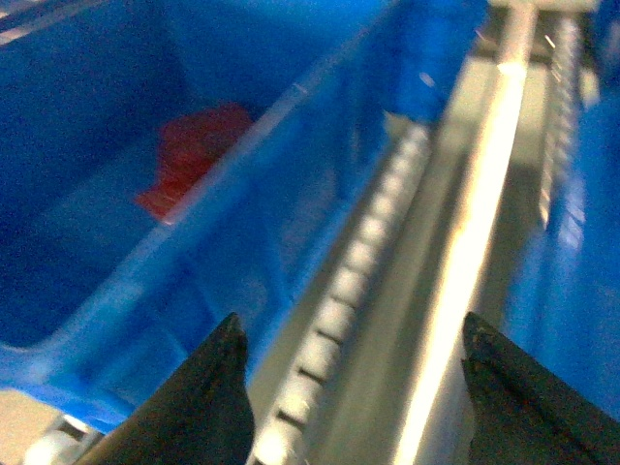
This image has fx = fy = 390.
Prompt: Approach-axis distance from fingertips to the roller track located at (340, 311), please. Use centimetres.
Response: 19.2 centimetres

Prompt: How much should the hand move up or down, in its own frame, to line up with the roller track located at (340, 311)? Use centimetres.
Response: down: 16.0 centimetres

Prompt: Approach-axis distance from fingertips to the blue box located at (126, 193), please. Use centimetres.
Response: 34.7 centimetres

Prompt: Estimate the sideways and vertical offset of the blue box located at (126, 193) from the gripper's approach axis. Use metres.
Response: left: 0.231 metres / down: 0.113 metres

